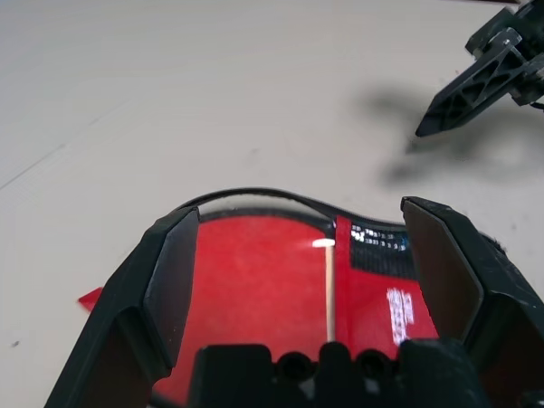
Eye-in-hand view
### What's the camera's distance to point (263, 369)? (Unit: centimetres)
Maybe 6.2 centimetres.

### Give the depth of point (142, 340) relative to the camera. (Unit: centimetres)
I'd say 8.0 centimetres.

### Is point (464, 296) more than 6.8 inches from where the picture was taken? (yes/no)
no

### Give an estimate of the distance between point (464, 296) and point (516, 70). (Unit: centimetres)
24.3 centimetres or so.

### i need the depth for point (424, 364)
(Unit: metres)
Roughly 0.060 metres from the viewpoint.

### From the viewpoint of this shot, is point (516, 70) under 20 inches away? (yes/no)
yes

